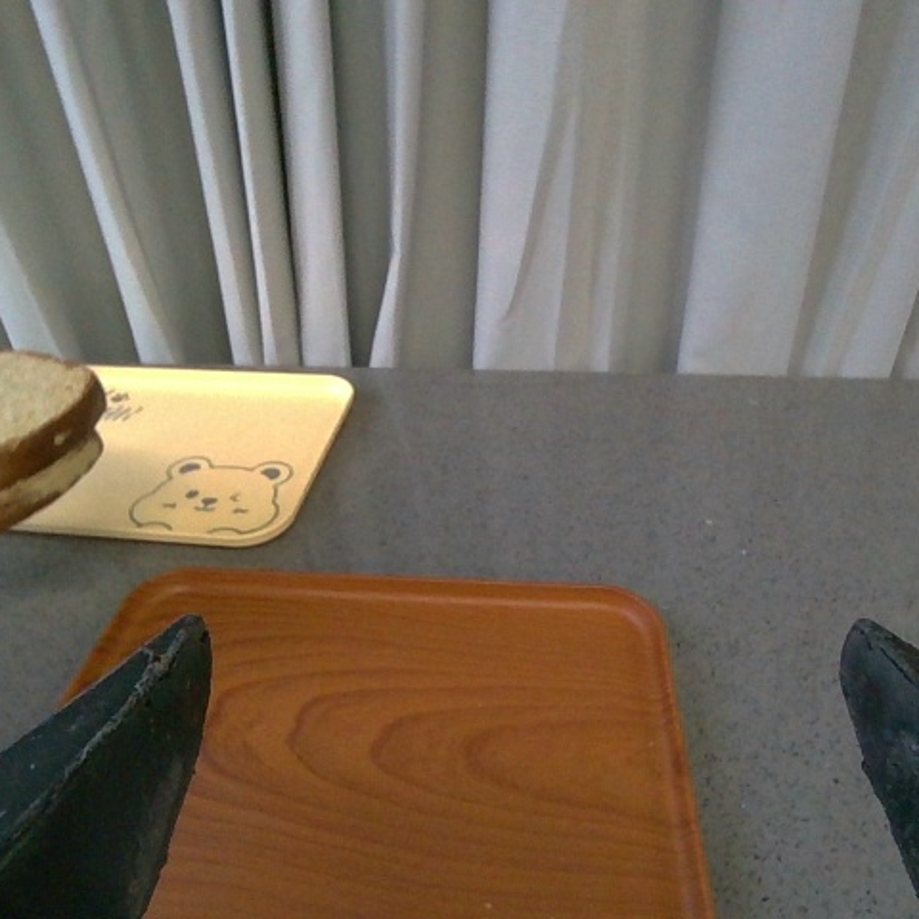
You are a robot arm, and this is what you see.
Query: By how much should the gripper move forward to bring its tips level with the wooden tray at pixel (431, 747)?
Result: about 17.3cm
Query: wrist cam says up or down from the gripper's centerline for the wooden tray at pixel (431, 747)?
Result: down
Query: Is the wooden tray at pixel (431, 747) sitting left or right of the fingertips?
Result: left
